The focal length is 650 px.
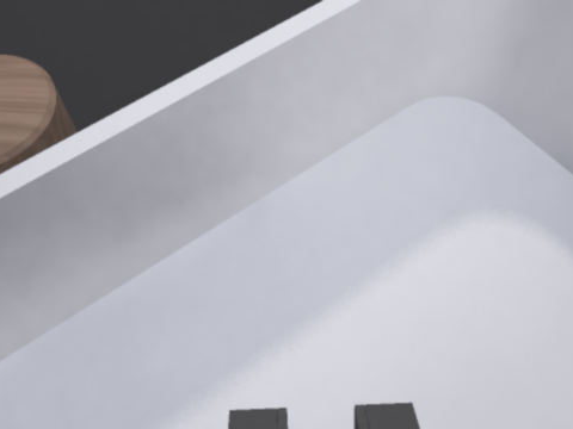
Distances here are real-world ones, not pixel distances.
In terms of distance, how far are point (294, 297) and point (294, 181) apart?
37mm

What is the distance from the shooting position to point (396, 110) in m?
0.20

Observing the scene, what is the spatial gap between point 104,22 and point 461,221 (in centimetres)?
14.3

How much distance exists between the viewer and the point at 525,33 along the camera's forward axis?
0.17 metres

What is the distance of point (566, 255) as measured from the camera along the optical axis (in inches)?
6.79

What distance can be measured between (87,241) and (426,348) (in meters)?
0.09

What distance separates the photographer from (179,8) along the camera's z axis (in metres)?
0.23

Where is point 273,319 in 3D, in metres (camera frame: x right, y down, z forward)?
(-0.003, 0.027, 0.165)

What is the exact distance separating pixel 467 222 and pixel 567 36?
0.174 feet

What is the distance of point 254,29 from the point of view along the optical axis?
0.23m

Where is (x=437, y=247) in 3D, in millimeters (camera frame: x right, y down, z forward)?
(40, 9, 175)

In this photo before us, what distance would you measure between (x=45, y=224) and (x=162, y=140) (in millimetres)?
31

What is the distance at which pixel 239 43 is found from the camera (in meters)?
0.22

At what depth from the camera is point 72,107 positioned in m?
0.21

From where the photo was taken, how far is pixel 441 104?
0.20 meters

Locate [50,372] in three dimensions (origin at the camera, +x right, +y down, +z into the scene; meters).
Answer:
(-0.058, 0.039, 0.160)

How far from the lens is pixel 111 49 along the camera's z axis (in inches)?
8.81
